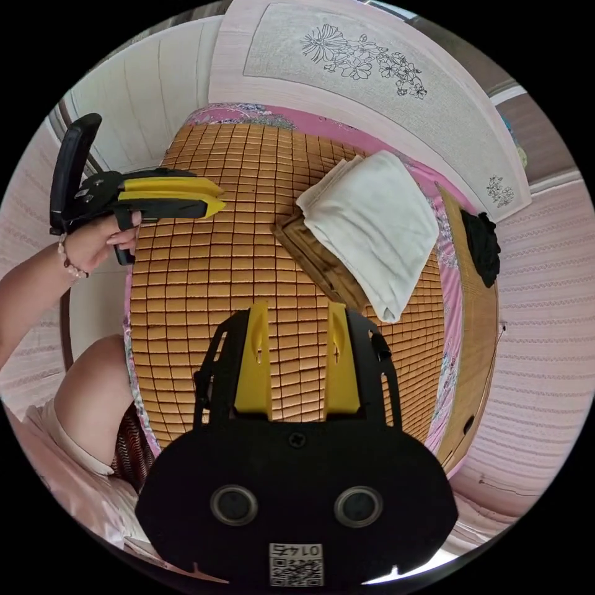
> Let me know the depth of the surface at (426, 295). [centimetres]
approximately 39 centimetres
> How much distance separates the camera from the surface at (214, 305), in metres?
approximately 0.24 metres
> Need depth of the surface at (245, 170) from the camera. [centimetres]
approximately 25 centimetres
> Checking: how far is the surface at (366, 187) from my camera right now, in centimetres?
approximately 23 centimetres
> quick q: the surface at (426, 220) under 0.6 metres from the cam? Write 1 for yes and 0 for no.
1
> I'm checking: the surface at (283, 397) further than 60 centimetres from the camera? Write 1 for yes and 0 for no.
0
